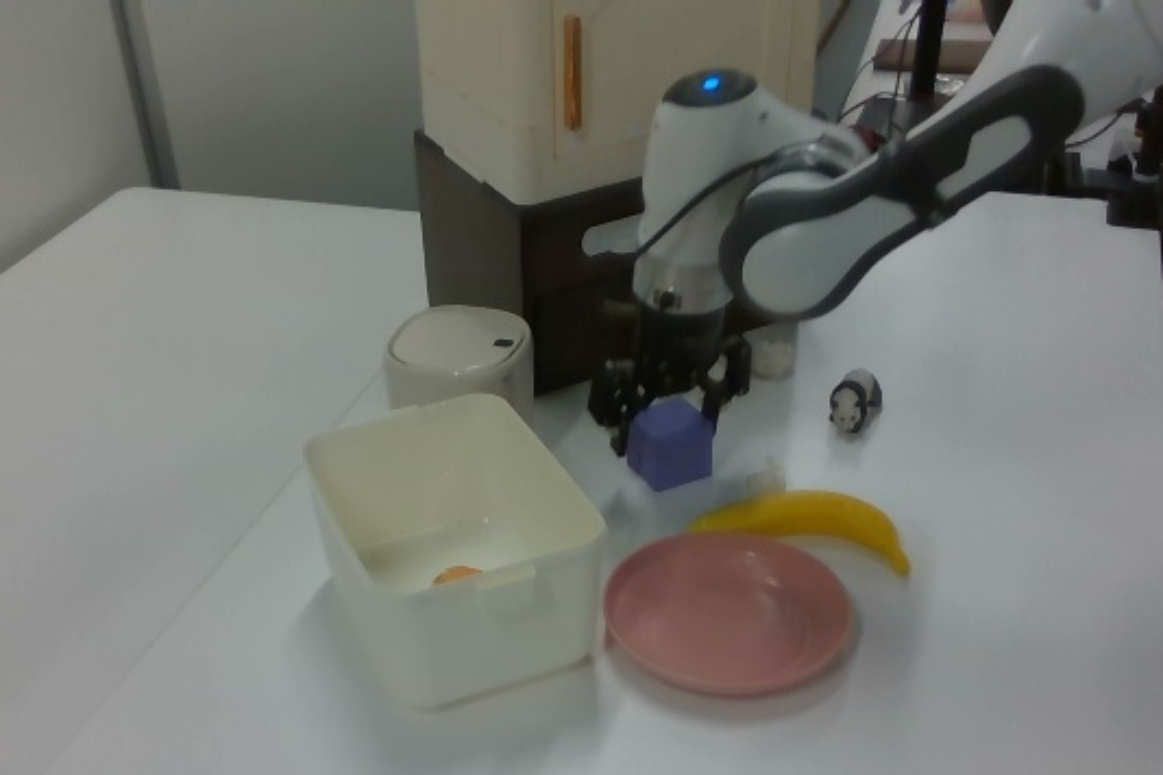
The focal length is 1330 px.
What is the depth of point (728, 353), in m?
1.189
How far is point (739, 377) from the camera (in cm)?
120.2
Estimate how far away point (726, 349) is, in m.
1.184
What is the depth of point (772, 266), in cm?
94.5
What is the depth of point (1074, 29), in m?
0.849
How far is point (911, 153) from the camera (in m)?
0.890
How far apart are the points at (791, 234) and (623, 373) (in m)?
0.258
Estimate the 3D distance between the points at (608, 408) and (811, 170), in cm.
28.8
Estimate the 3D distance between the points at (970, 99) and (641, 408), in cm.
39.6
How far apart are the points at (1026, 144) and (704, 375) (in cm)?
36.2
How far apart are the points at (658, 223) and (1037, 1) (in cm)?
30.8
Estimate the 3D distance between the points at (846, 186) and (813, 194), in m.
0.023
